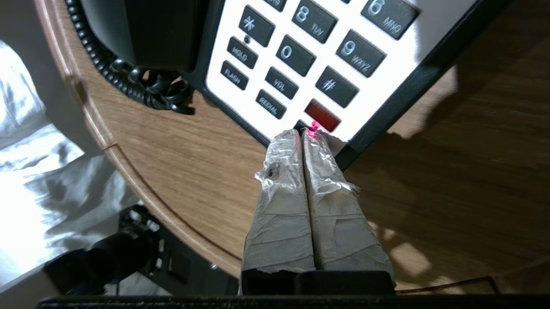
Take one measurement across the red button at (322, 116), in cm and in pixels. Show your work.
True size: about 1.4 cm
Endpoints: (308, 105), (336, 127)
Size in pixels = sqrt((336 - 308)^2 + (127 - 105)^2) = 36 px
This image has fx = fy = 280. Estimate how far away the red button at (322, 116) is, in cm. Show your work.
Depth = focal length * true size / size in pixels = 280 * 1.4 / 36 = 10.9 cm
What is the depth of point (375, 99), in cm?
9.6
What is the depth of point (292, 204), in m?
0.087
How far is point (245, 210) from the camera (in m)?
0.214
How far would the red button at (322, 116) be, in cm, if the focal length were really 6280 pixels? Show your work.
Depth = focal length * true size / size in pixels = 6280 * 1.4 / 36 = 244.2 cm
